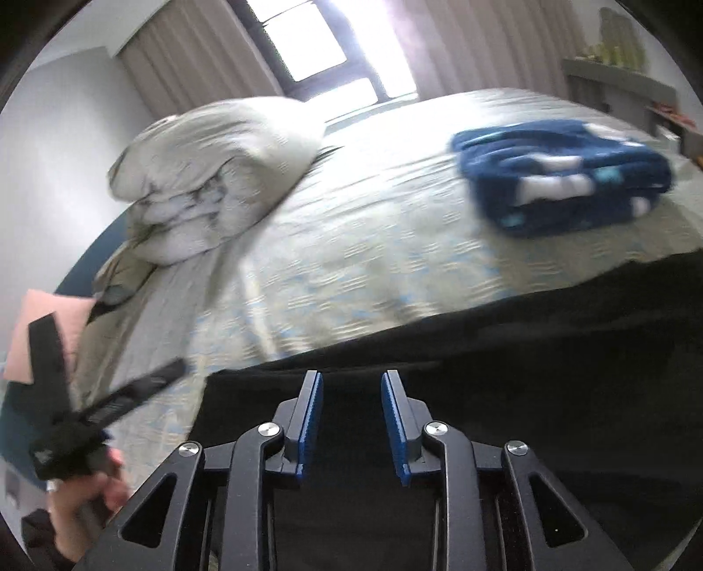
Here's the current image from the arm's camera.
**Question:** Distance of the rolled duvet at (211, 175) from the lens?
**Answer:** About 47.8 cm.

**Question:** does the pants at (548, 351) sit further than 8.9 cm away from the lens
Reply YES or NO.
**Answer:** YES.

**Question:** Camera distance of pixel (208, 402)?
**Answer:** About 25.8 cm.

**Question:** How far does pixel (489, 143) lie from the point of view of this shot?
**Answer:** About 23.8 cm.

